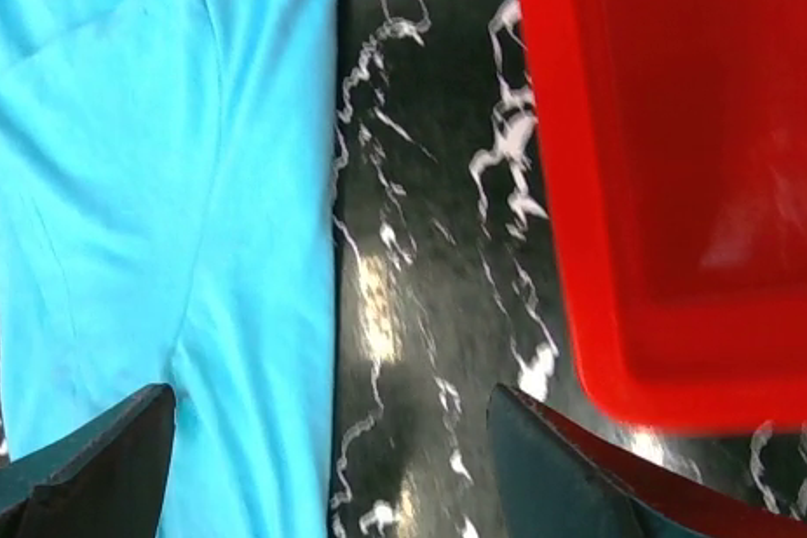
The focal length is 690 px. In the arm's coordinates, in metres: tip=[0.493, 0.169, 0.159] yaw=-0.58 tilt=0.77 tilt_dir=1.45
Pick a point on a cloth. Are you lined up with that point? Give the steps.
Cloth: pixel (145, 30)
Spot straight below the gripper: (473, 295)
Error right in the picture ≈ -0.141 m
Error up in the picture ≈ 0.112 m
Picture right, in the arm's axes = (cos(yaw), sin(yaw)) = (cos(-0.58), sin(-0.58)) = (0.836, -0.548)
Picture up, in the arm's axes = (-sin(yaw), cos(yaw)) = (0.548, 0.836)
Move = error right × picture right + error up × picture up = -0.141 × (0.836, -0.548) + 0.112 × (0.548, 0.836) = (-0.056, 0.171) m
Target = tip + move = (0.493, 0.169) + (-0.056, 0.171) = (0.437, 0.340) m
Length of the move = √((-0.056)² + 0.171²) = 0.180 m
Lined up (within 0.02 m)? 0.180 ≥ 0.02, so no
